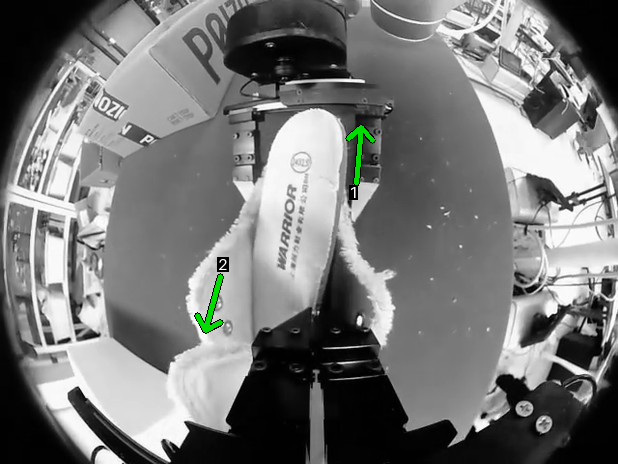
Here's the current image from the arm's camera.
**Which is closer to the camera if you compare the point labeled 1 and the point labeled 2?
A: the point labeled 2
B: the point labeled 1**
A: the point labeled 2

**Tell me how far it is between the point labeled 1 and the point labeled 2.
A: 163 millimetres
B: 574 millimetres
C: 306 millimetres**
A: 163 millimetres

